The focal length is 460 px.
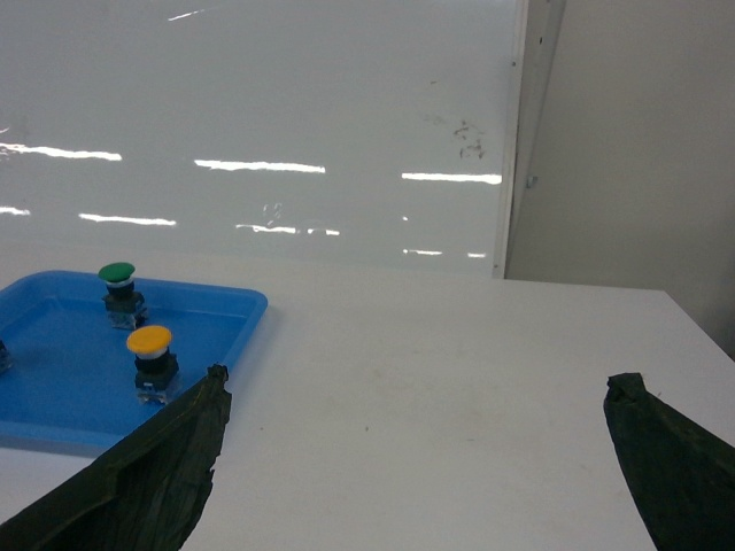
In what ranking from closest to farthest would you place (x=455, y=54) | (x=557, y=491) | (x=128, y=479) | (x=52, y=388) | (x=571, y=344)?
(x=128, y=479) → (x=557, y=491) → (x=52, y=388) → (x=571, y=344) → (x=455, y=54)

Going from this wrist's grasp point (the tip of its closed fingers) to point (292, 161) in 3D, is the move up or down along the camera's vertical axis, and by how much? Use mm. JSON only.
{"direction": "up", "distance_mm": 219}

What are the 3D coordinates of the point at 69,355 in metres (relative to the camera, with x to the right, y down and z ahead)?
(-0.329, 0.075, 0.499)

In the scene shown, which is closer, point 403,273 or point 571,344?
point 571,344

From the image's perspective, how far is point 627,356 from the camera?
1.836ft

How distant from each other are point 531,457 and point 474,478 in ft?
0.201

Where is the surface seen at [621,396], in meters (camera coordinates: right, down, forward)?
(0.052, 0.023, 0.095)

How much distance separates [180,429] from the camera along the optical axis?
7.9cm

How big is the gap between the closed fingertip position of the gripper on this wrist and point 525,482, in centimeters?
35.4

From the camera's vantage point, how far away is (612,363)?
1.793ft

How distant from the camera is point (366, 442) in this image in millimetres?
428

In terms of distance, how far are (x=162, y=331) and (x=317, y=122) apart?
1.388 feet

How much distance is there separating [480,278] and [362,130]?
292mm

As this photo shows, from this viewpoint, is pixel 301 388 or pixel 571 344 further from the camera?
pixel 571 344

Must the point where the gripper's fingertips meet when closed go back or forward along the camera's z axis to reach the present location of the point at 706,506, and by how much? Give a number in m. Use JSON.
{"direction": "back", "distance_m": 0.028}

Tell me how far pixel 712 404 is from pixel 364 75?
24.53 inches

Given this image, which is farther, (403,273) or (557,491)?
(403,273)

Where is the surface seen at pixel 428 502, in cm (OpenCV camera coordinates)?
(4.7, 17.8, 37.8)

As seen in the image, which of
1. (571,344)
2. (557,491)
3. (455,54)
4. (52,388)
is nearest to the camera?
(557,491)

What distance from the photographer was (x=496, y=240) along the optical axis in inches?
28.45

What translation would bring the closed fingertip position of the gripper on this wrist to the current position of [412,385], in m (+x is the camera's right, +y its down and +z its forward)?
(0.035, 0.084, 0.395)

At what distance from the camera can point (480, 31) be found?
681 millimetres

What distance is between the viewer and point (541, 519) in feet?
1.210

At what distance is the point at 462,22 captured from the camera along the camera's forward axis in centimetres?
67.9

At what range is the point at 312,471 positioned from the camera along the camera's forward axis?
0.397 m

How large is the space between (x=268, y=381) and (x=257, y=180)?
14.38 inches

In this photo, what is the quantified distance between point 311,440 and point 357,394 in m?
0.075
